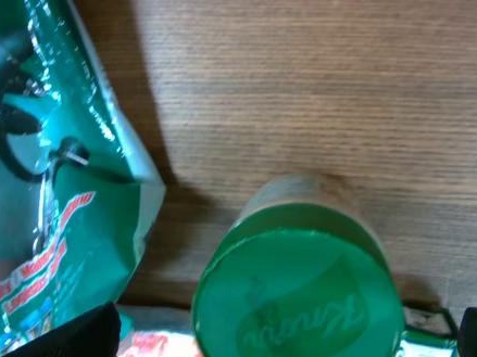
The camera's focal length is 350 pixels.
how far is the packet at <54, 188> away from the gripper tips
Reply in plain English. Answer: Measured at the fingertips, my distance to the packet at <54, 188> is 5.6 in.
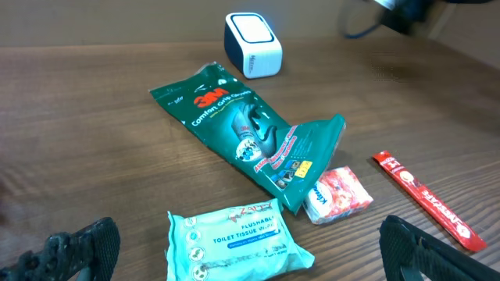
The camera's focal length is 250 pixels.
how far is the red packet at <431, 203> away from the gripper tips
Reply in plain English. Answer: Measured at the fingertips, my distance to the red packet at <431, 203> is 12.5 in.
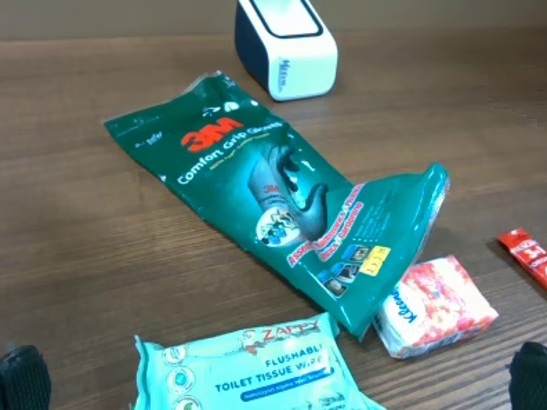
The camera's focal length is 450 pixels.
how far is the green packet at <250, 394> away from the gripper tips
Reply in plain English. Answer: Measured at the fingertips, my distance to the green packet at <250, 394> is 5.5 in.
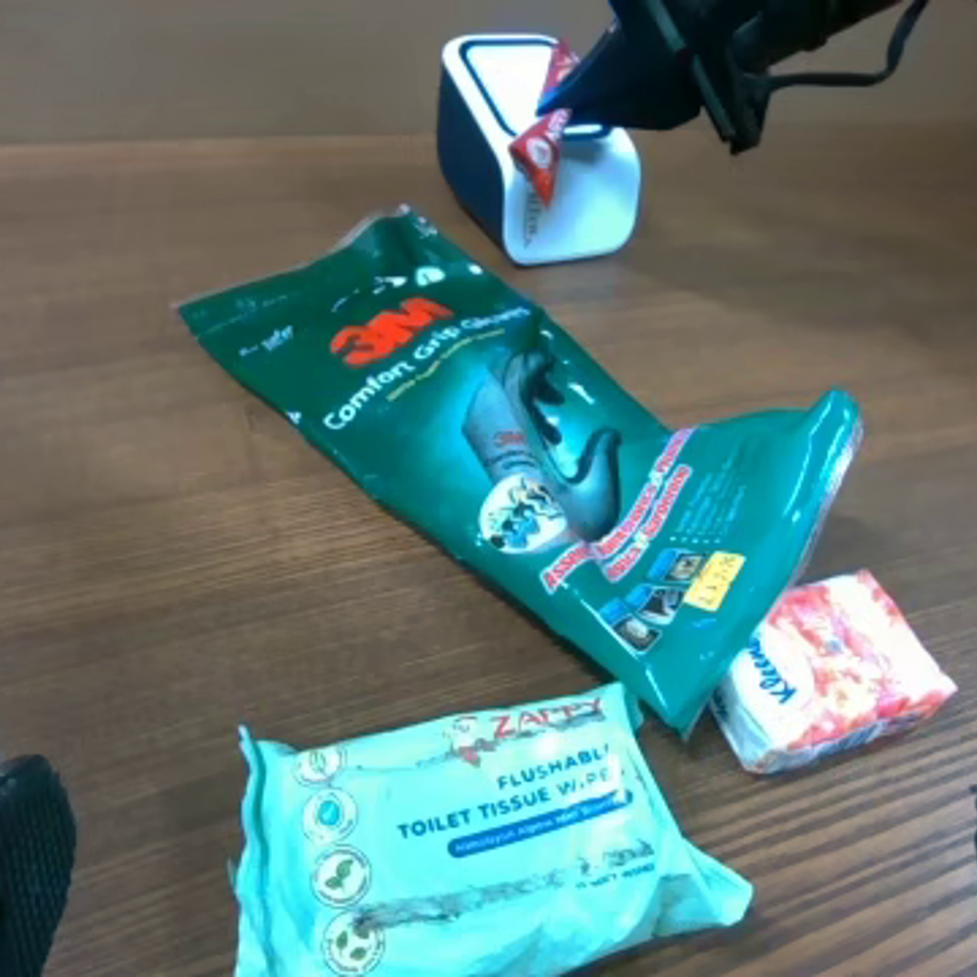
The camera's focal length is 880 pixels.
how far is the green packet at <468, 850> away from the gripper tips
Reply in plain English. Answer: Measured at the fingertips, my distance to the green packet at <468, 850> is 5.4 in.
